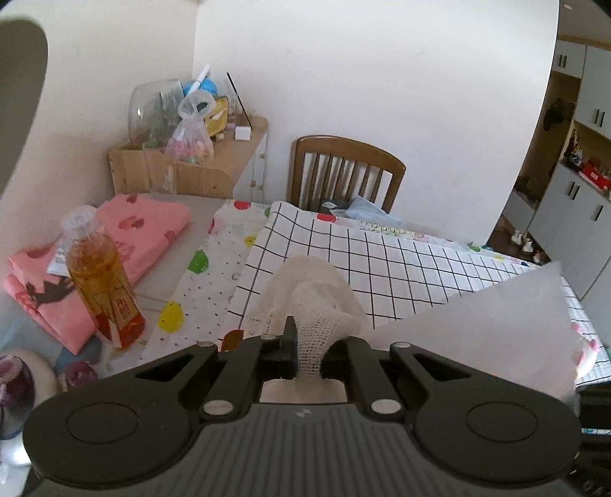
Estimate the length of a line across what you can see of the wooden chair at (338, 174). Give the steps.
Actual size ≈ 46.7 cm
Endpoints: (289, 170), (402, 181)
Apparent size = √((402 − 289)² + (181 − 170)²) = 114 px
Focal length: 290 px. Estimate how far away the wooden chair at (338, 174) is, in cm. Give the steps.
Distance from the camera = focal length × actual size ÷ apparent size = 290 × 46.7 ÷ 114 = 118.8 cm
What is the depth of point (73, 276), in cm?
23.3
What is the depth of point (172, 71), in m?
0.790
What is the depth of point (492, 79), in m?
0.885
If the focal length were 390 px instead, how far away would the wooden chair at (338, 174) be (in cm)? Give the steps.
Distance from the camera = focal length × actual size ÷ apparent size = 390 × 46.7 ÷ 114 = 159.8 cm
